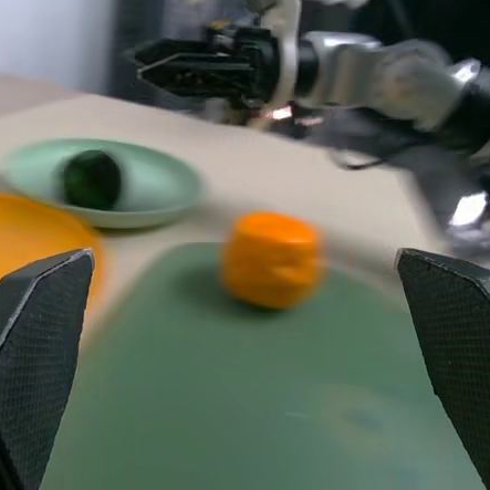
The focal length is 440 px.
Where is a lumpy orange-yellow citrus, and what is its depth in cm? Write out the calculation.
Pixel: (273, 262)
Endpoints: (225, 245), (321, 277)
Size in the image = sqrt((321 - 225)^2 + (277 - 245)^2) = 101 px
Real size ≈ 7.0 cm
Depth = focal length * real size / size in the image = 440 * 7.0 / 101 = 30.5 cm
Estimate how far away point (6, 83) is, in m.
0.80
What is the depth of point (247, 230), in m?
0.29
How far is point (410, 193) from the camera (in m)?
0.63
